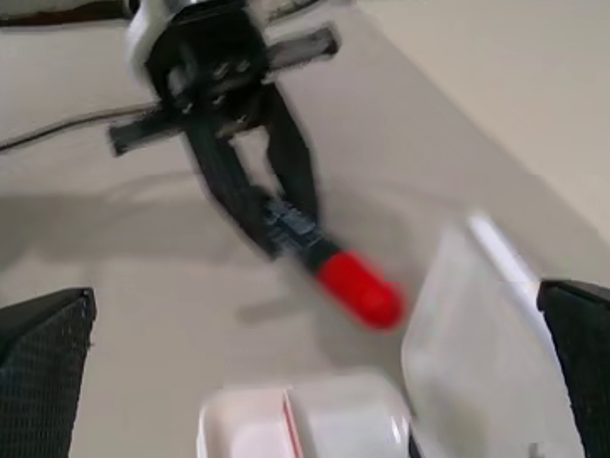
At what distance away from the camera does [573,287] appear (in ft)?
0.322

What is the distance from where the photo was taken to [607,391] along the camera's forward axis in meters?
0.085

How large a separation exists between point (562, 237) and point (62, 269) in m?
0.275

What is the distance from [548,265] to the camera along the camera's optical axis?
0.356 meters

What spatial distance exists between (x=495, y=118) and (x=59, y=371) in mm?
464

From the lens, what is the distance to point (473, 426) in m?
0.226

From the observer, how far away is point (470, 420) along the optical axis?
0.229 m

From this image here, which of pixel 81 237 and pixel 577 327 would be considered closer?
pixel 577 327

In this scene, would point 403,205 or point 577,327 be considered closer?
point 577,327

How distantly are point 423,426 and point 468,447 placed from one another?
0.029 metres

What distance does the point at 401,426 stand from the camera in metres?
0.258

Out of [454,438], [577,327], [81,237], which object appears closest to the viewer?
[577,327]

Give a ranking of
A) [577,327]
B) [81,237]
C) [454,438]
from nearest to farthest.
[577,327], [454,438], [81,237]

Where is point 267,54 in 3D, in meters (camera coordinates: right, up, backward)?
(-0.016, 0.072, -0.276)

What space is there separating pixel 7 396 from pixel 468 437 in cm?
19.4

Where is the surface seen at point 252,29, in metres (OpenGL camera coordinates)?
(-0.022, 0.081, -0.270)

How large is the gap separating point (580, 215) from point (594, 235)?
0.020 meters

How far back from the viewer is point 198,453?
0.825ft

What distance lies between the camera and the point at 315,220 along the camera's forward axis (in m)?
0.274

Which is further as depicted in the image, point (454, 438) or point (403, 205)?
point (403, 205)

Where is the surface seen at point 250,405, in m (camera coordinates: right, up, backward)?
(-0.022, -0.072, -0.266)

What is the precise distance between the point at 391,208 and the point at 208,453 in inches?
7.74

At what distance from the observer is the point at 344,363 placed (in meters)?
0.290
